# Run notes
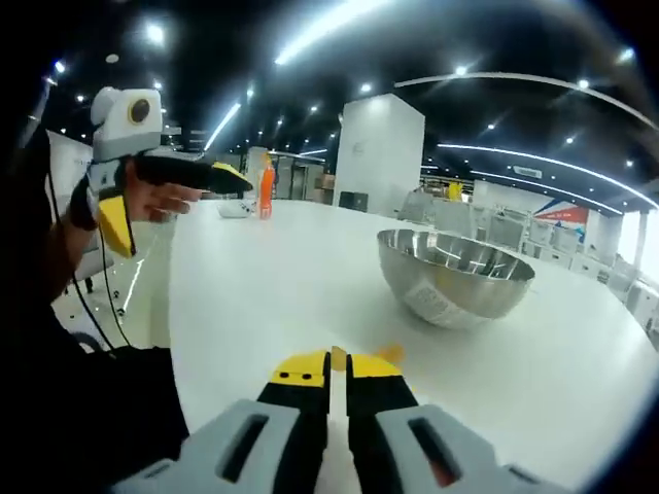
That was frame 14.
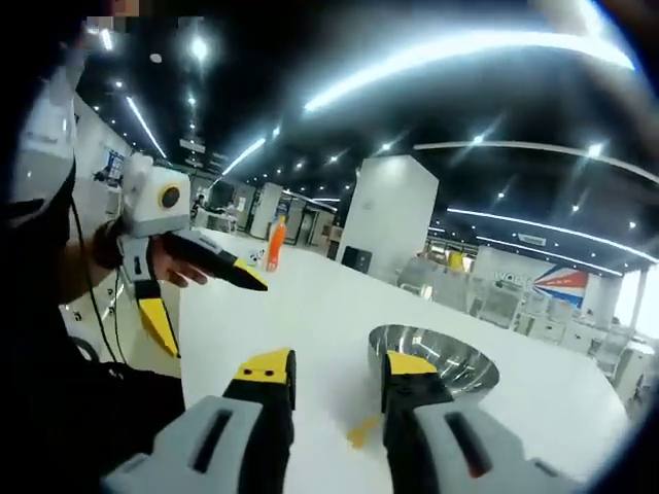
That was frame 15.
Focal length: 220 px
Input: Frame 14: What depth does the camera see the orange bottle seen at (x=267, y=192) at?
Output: 77.3 cm
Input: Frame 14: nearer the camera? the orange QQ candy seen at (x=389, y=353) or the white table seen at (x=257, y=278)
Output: The orange QQ candy
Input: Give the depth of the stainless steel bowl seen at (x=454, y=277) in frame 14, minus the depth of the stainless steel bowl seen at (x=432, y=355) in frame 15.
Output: -16.5 cm
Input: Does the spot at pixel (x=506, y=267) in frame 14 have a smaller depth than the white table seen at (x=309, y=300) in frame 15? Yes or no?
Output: Yes
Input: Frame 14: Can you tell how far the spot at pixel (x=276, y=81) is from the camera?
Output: 289.3 cm
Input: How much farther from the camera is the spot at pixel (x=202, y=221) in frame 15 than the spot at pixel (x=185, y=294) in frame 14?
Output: 502.4 cm
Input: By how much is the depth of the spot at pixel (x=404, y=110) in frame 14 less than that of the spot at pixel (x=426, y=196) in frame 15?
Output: 67.7 cm
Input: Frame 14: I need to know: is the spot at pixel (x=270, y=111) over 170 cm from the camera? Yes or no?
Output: Yes
